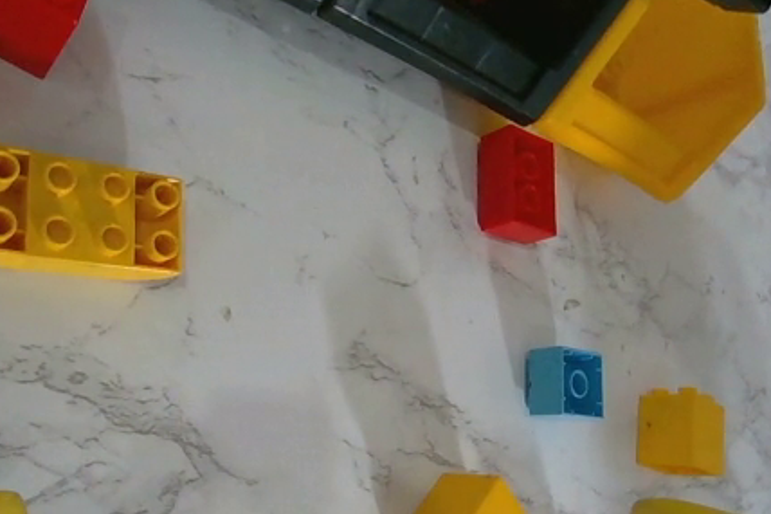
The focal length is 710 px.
The width across the blue brick at <564, 377> works out to 3.8 cm.
The blue brick at <564, 377> sits 32.7 cm from the camera.
